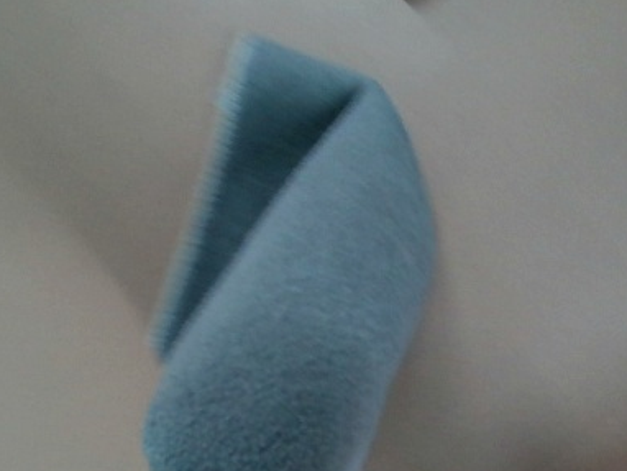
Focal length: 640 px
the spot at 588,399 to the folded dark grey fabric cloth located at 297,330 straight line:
8 inches.
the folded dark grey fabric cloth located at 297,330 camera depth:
5 inches.
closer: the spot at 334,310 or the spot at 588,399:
The spot at 334,310.
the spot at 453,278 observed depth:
11 inches.
